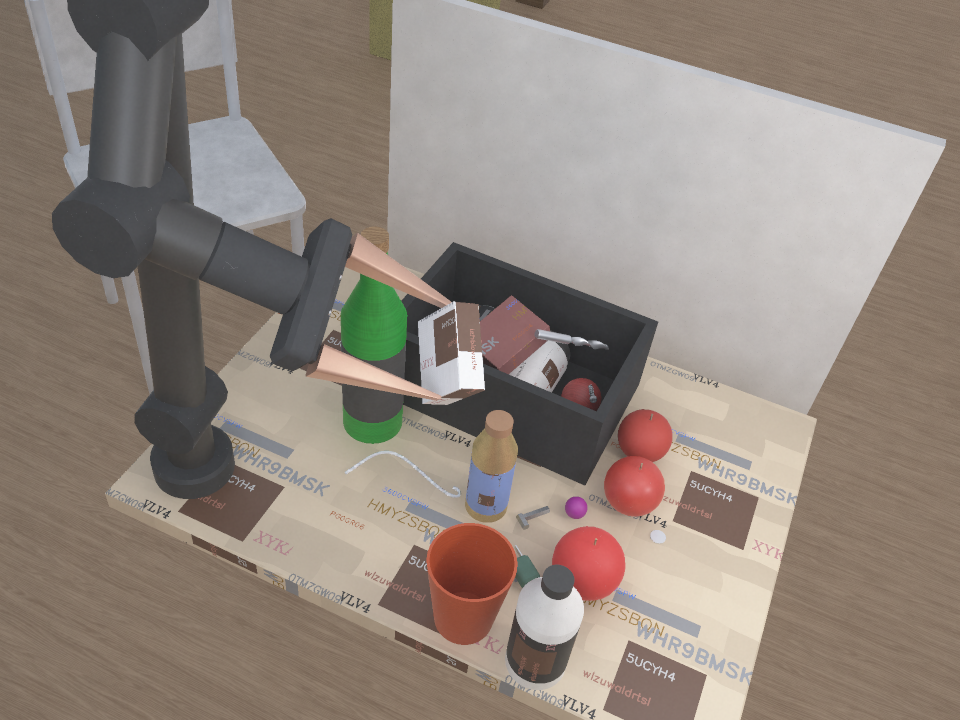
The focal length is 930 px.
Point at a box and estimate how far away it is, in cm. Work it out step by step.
Position in the image: (451, 353)
Opposite edges: (448, 304), (453, 401)
Apparent span = sqrt((453 - 448)^2 + (401 - 304)^2) = 97 px
Physical span ≈ 8.7 cm
Distance from the camera = focal length * physical span / apparent span = 930 * 8.7 / 97 = 83.4 cm
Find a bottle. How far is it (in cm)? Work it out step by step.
Position in the image: (544, 629)
Opposite edges: (514, 619), (576, 634)
Apparent span = sqrt((576 - 514)^2 + (634 - 619)^2) = 64 px
Physical span ≈ 6.1 cm
Distance from the camera = focal length * physical span / apparent span = 930 * 6.1 / 64 = 88.6 cm
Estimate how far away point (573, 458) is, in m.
1.132
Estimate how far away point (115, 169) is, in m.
0.695
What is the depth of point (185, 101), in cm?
76.0
